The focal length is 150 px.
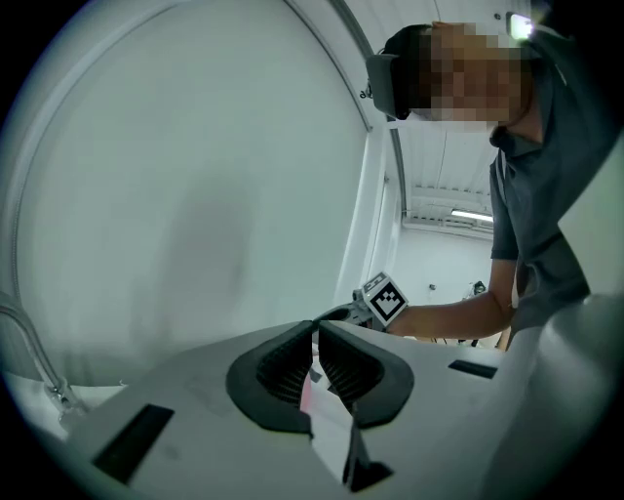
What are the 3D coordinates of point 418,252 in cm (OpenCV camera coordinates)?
(274.0, 11.3, 339.2)

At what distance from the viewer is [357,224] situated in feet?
3.804

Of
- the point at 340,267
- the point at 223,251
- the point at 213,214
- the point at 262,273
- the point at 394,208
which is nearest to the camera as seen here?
the point at 213,214

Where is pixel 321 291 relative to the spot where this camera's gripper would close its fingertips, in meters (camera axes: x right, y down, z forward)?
(0.039, 0.238, 0.854)

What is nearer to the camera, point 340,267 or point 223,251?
point 223,251

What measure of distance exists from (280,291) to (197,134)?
643 mm

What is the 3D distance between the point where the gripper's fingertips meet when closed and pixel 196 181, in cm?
43.8

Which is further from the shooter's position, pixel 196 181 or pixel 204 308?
pixel 204 308

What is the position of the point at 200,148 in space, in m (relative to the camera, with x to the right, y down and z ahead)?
(-0.303, -0.264, 0.288)

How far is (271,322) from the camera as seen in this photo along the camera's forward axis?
0.626 meters

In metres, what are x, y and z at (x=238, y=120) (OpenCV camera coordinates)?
(-0.236, -0.397, 0.342)

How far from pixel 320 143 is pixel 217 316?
900 millimetres

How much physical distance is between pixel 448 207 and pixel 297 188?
3.580 meters

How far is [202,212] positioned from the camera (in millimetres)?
338

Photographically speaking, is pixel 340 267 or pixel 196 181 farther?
pixel 340 267

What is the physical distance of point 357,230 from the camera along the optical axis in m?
1.150

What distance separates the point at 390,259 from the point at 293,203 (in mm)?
2479

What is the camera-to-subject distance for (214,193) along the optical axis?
1.168 feet

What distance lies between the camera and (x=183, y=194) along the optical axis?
289 millimetres

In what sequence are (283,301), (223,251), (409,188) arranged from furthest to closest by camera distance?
(409,188) → (283,301) → (223,251)

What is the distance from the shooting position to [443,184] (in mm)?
1981

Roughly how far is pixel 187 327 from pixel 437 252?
4527 mm

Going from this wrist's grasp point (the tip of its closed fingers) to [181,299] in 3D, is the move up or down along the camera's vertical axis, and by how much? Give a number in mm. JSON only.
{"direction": "down", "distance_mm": 91}

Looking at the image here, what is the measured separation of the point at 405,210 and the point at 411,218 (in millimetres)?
673

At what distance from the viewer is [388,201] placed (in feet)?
6.580

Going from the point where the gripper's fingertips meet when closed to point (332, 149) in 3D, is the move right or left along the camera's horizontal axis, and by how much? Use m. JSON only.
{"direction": "right", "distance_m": 0.104}

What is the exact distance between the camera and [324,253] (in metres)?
0.903
